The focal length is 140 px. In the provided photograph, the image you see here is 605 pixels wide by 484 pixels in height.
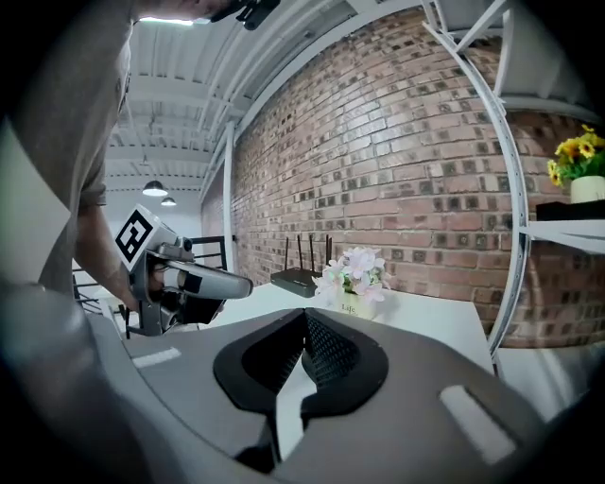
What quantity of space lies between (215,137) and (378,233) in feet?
9.308

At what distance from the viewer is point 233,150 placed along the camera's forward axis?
1.816 m

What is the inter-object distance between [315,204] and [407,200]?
1.523 feet

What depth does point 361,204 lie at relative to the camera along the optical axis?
585 mm

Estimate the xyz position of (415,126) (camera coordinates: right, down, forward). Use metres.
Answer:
(0.424, -0.429, 0.373)

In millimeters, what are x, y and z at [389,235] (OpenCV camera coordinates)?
(335, -11, 507)

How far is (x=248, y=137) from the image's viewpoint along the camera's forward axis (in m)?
1.439

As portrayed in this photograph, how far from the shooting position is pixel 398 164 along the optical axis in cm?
45.3

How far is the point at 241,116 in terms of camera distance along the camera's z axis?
1559 mm

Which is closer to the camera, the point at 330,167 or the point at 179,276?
the point at 179,276

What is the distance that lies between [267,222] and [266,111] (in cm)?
116.1

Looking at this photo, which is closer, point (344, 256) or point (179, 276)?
point (179, 276)

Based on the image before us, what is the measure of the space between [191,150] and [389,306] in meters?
4.185

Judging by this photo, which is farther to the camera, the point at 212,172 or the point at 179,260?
the point at 212,172

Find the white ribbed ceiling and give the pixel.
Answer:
(180, 85)

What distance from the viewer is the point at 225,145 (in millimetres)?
2001

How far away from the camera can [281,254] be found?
1.057 metres

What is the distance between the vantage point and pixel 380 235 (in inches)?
21.07
